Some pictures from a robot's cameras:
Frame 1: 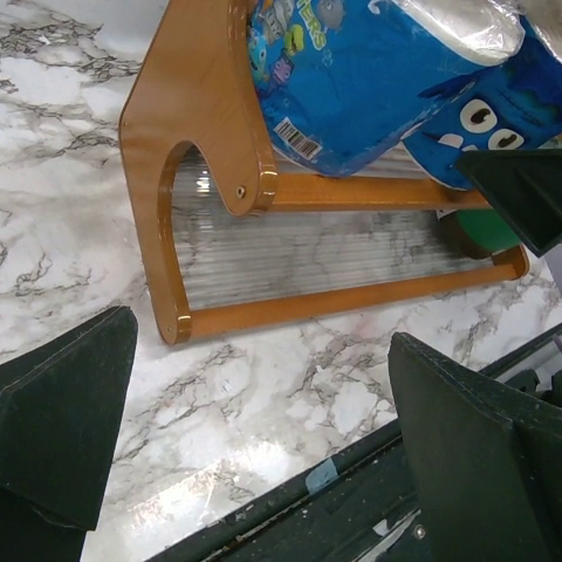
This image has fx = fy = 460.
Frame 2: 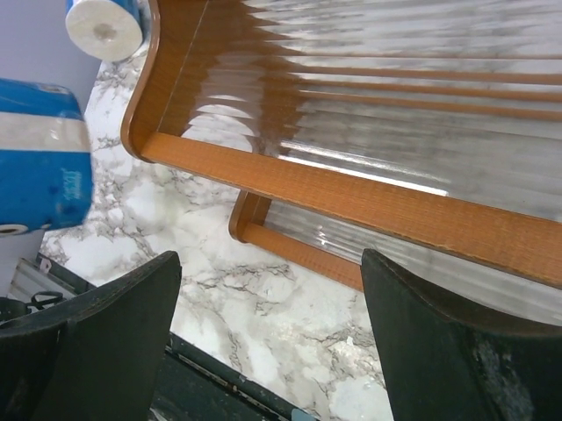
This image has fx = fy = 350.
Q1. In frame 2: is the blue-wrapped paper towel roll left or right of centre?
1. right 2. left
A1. 2

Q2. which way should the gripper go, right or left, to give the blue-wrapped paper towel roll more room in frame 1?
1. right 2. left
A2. 2

